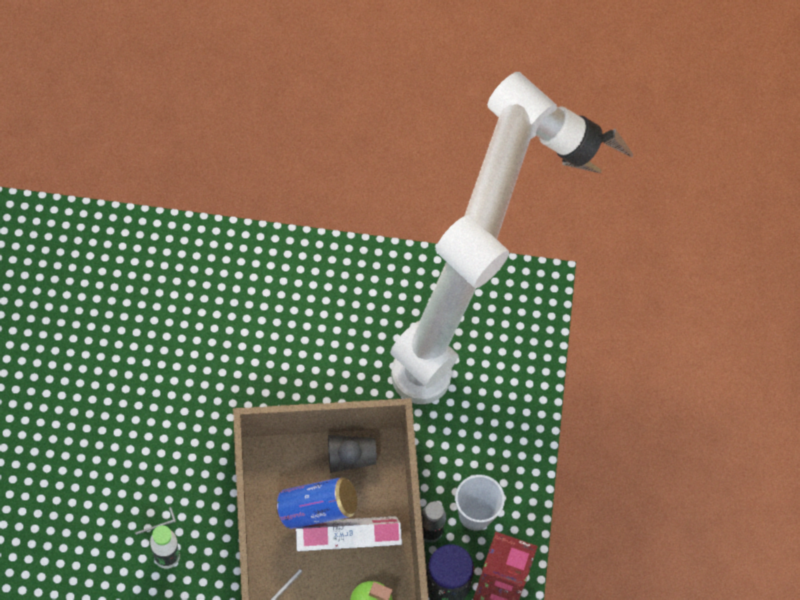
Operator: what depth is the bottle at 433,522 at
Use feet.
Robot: 10.7 ft
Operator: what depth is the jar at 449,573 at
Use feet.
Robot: 10.5 ft
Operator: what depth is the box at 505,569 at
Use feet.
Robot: 10.3 ft
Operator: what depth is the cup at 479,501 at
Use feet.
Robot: 11.1 ft
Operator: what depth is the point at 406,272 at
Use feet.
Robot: 11.7 ft
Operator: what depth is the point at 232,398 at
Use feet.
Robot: 11.3 ft
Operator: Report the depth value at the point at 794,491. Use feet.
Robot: 13.6 ft
